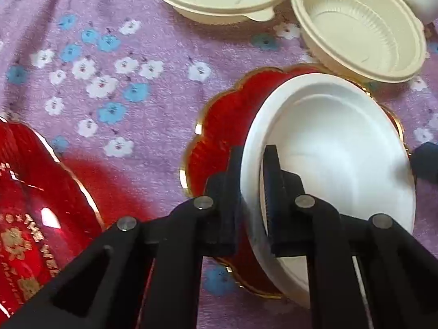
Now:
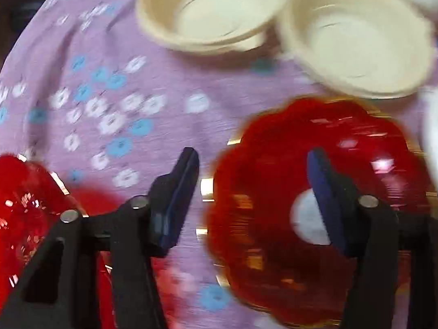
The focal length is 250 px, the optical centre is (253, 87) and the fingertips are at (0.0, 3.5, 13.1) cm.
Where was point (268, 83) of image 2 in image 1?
[272, 58]
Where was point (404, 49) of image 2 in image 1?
[397, 43]
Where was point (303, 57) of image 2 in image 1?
[310, 35]
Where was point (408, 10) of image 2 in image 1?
[406, 9]
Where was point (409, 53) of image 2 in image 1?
[403, 47]
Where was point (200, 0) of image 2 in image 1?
out of view
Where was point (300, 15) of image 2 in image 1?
out of view
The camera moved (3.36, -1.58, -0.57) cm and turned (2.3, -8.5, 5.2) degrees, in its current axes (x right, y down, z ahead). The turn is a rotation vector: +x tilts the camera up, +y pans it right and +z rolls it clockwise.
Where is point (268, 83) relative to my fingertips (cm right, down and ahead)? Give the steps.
In image 1: (272, 58)
Lens distortion: small
Corrected for the turn = (272, 58) rotated by (-2.3, 8.5, -5.2) degrees = (307, 64)
Disparity in x = 307 - 268 = 39 px
Pixels from centre = 307 - 253 = 54 px
Depth = (focal length * move right - pixels from centre * move ahead) / disparity = (250 * 3.36 - 54 * (-0.57)) / 39 = (840 - (-30.78)) / 39 = 870.78 / 39 = 22.3 cm
Right of the camera = (x - centre x) * depth / focal length = (268 - 253) * 22.3 / 250 = 1.3 cm
Down from the camera = (y - centre y) * depth / focal length = (83 - 87) * 22.3 / 250 = -0.4 cm
Offset = (right, down, depth) - fingertips = (1.3, -0.4, 22.3) - (0.0, 3.5, 13.1) = (1.3, -3.9, 9.2) cm
Between the fingers? no
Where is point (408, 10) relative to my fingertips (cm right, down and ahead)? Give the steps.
In image 1: (406, 9)
Lens distortion: significant, but it mostly cancels in the depth
Corrected for the turn = (406, 9) rotated by (-2.3, 8.5, -5.2) degrees = (451, -4)
Disparity in x = 451 - 408 = 43 px
Pixels from centre = 451 - 253 = 198 px
Depth = (focal length * move right - pixels from centre * move ahead) / disparity = (250 * 3.36 - 198 * (-0.57)) / 43 = (840 - (-112.86)) / 43 = 952.86 / 43 = 22.2 cm
Right of the camera ≈ 16.6 cm
Down from the camera ≈ -8.3 cm
Offset = (right, down, depth) - fingertips = (16.6, -8.3, 22.2) - (0.0, 3.5, 13.1) = (16.6, -11.8, 9.1) cm
Between the fingers? no
